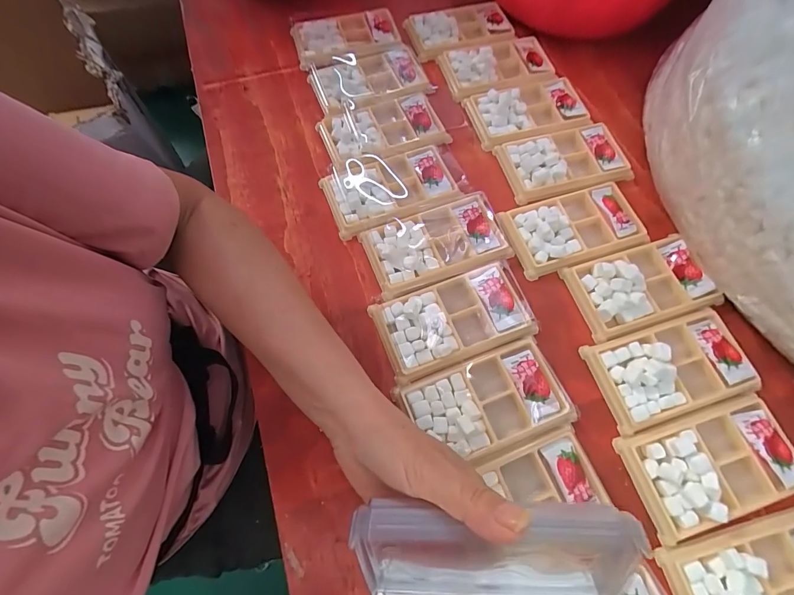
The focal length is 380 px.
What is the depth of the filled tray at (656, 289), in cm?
36.2
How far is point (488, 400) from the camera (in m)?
0.313
